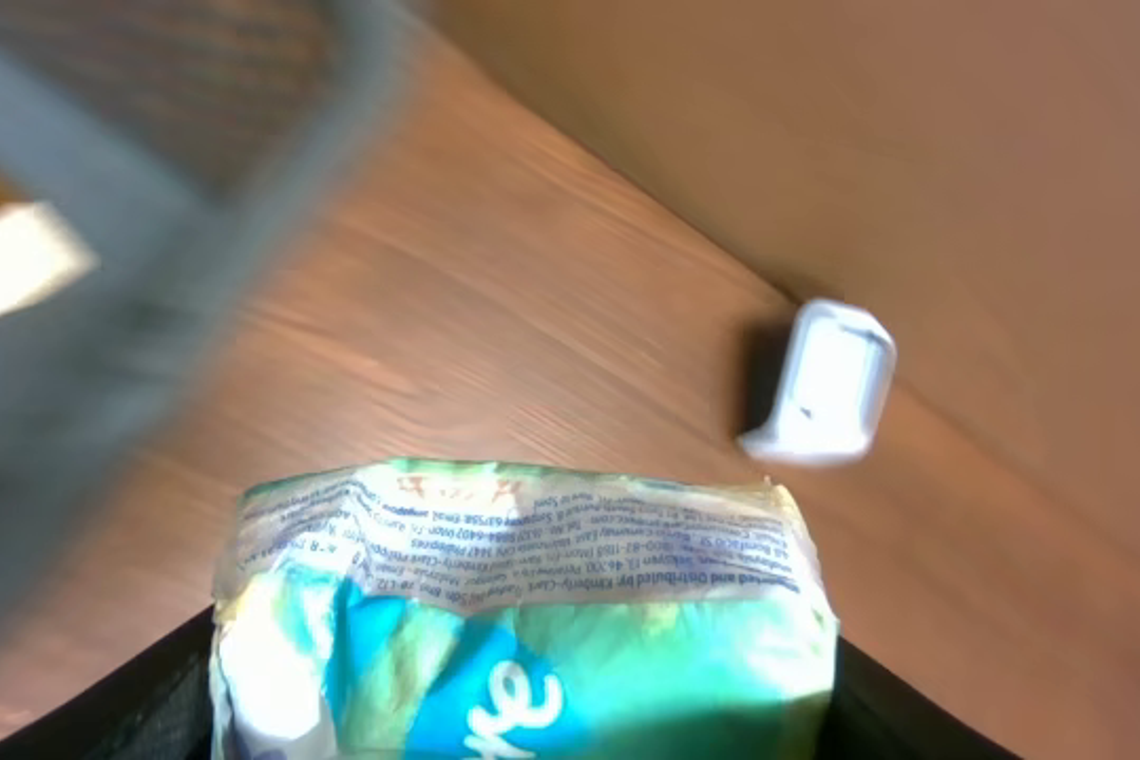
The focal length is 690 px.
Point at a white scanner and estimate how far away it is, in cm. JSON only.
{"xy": [820, 381], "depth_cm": 54.9}
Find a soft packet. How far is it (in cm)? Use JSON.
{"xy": [518, 613], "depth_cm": 6.8}
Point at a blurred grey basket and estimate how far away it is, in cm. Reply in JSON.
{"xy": [148, 252], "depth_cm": 41.8}
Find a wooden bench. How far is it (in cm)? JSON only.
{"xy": [528, 317], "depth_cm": 54.6}
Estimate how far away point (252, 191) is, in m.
0.48
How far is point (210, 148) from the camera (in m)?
0.44
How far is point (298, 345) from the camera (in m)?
0.47
